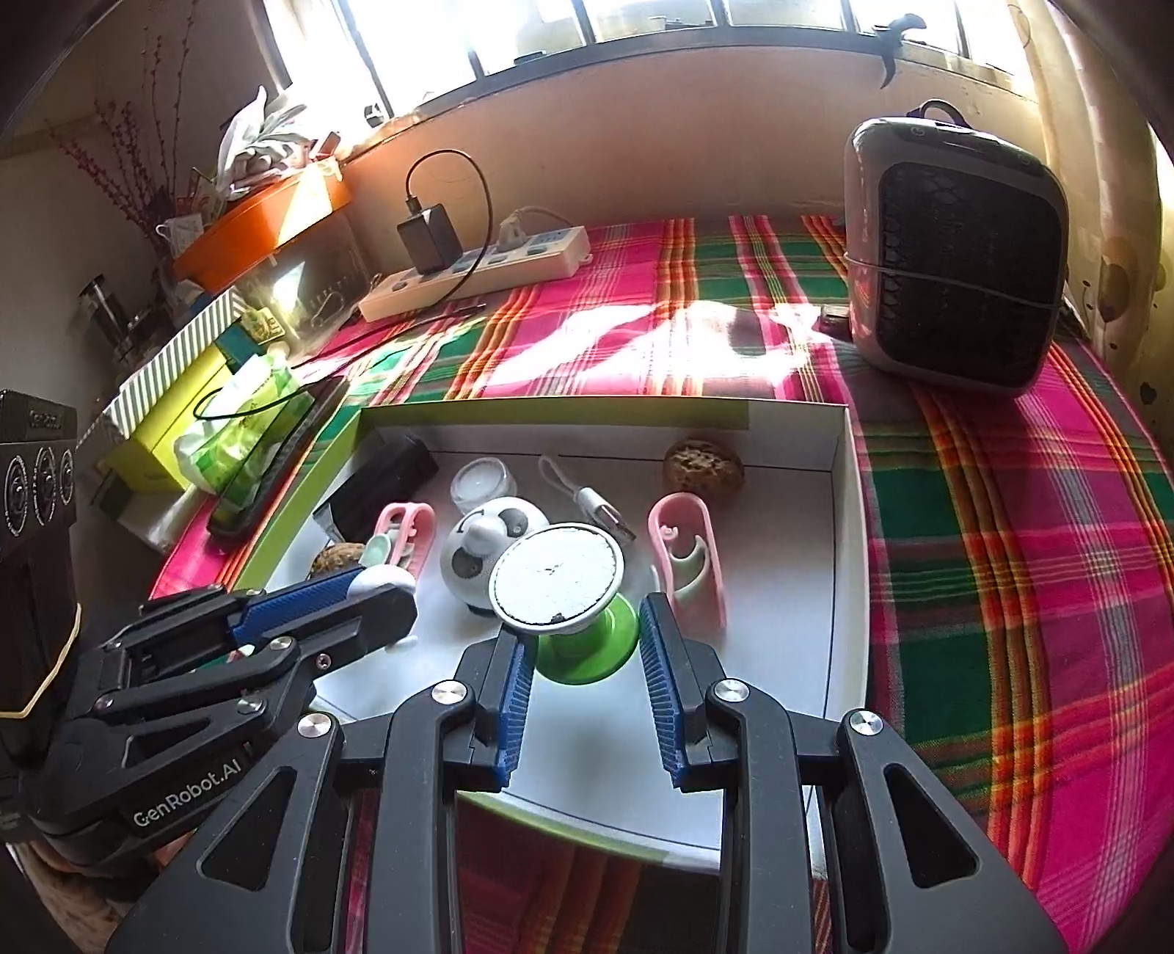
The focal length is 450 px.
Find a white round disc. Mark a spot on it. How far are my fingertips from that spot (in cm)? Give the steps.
Where the fingertips would meet: at (587, 617), depth: about 12.9 cm
White round disc: at (556, 580), depth: about 10.6 cm
Ahead = object depth - fingertip depth = 10.6 - 12.9 = -2.3 cm
Right of the fingertips: about -0.8 cm
Down from the fingertips: about -1.6 cm
Straight-line distance = sqrt(ahead^2 + right^2 + down^2) = sqrt((-2.3)^2 + (-0.8)^2 + (-1.6)^2) = 2.9 cm
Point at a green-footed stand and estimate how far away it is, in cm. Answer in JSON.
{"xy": [588, 654], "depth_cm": 11.3}
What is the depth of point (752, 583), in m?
0.145
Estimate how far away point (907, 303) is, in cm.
15.1
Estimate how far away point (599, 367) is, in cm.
25.2
